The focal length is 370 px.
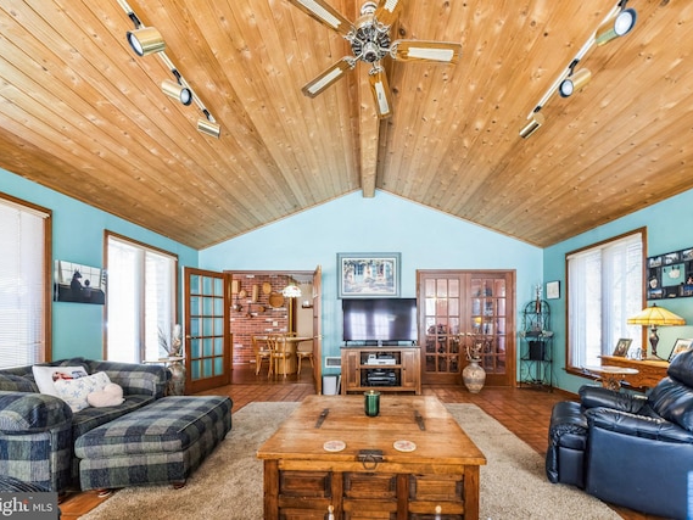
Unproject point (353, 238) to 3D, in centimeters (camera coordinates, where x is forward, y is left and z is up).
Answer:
(615, -13, 37)

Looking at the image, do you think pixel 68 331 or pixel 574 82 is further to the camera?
pixel 68 331

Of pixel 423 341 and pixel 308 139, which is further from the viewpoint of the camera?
pixel 423 341

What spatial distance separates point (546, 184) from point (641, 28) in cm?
211

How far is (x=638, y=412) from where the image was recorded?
8.58ft

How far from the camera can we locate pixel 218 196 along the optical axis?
182 inches

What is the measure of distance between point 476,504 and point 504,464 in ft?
3.92

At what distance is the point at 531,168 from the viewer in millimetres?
3668

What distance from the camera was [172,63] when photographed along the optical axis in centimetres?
235

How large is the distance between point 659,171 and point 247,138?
12.0 ft

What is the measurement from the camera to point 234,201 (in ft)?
16.2

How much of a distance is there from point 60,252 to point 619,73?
4.70 m

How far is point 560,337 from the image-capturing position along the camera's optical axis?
17.5 feet

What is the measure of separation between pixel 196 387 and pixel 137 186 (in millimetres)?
3148

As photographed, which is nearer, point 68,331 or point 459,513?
point 459,513

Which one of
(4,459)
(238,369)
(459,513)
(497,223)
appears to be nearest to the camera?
(459,513)

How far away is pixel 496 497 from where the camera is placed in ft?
7.73

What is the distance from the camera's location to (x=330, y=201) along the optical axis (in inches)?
246

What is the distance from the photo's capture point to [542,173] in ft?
12.1

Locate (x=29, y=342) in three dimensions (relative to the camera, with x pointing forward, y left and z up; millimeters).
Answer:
(3234, 2666, -699)

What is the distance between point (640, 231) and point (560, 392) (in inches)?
105

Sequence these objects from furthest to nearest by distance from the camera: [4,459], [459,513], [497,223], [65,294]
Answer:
[497,223] → [65,294] → [4,459] → [459,513]

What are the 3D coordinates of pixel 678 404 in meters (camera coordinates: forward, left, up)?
(2.19, -2.07, -0.90)
